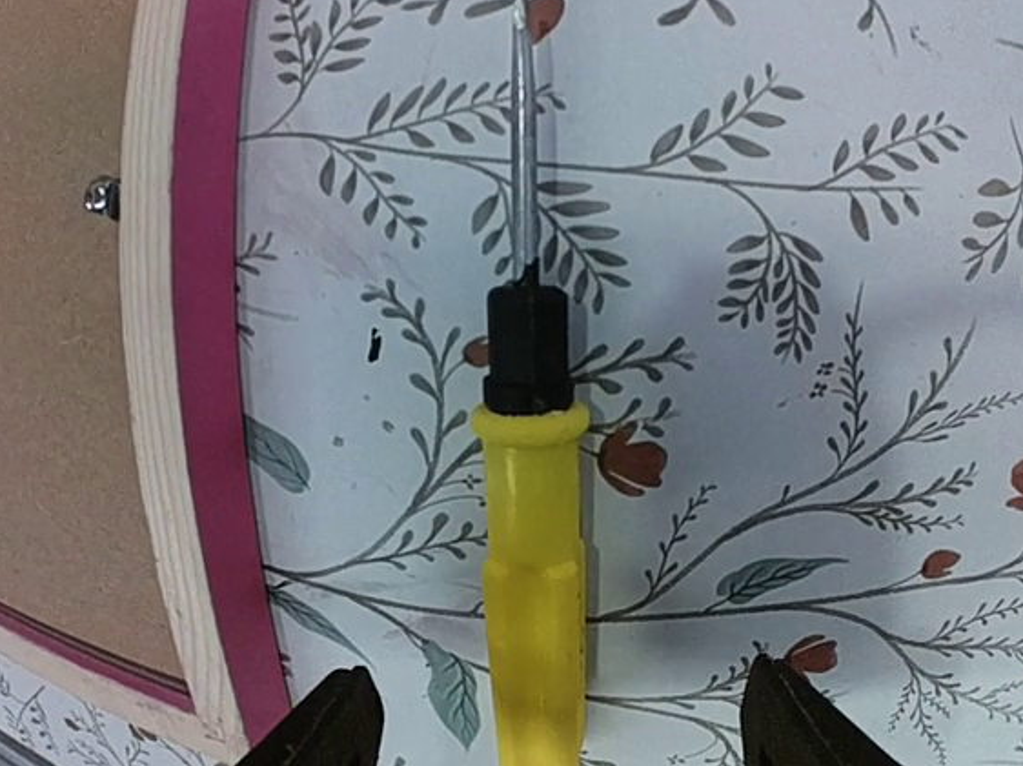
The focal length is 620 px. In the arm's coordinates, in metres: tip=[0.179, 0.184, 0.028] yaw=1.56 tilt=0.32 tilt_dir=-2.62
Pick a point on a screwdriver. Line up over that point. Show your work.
Screwdriver: pixel (532, 424)
Spot straight below the gripper: (564, 674)
Offset right in the image ~ -0.004 m
Offset up in the image ~ 0.047 m
Image right, in the arm's axes = (cos(yaw), sin(yaw)) = (cos(1.56), sin(1.56)) = (0.011, 1.000)
Image up, in the arm's axes = (-sin(yaw), cos(yaw)) = (-1.000, 0.011)
Move = offset right * image right + offset up * image up = -0.004 * (0.011, 1.000) + 0.047 * (-1.000, 0.011) = (-0.047, -0.003) m
Goal = tip + move = (0.179, 0.184) + (-0.047, -0.003) = (0.132, 0.181) m
Length of the move = sqrt((-0.047)**2 + (-0.003)**2) = 0.047 m
Lined up to begin with (within 0.02 m)? 0.047 >= 0.02, so no
